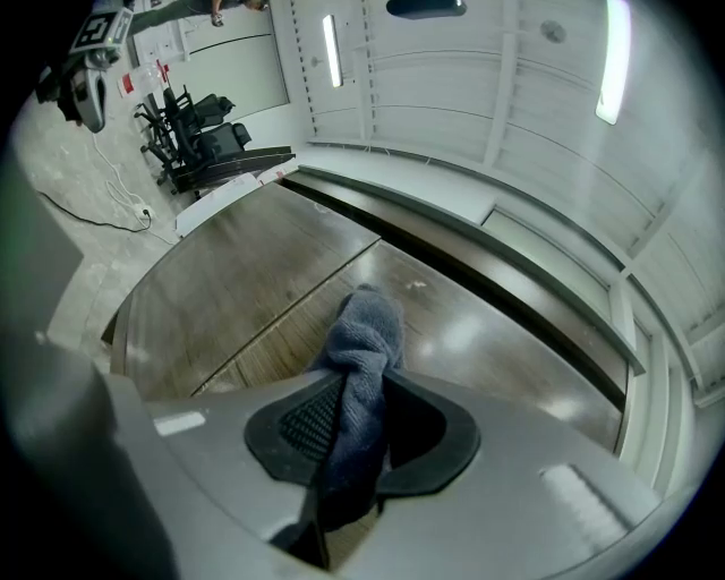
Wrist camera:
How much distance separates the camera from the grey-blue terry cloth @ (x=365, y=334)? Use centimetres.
10.8

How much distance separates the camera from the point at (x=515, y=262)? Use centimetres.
16.3

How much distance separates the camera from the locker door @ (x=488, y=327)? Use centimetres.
12.9

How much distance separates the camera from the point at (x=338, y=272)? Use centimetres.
18.1

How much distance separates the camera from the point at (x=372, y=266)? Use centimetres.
18.0

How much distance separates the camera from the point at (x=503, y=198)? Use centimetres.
130.1

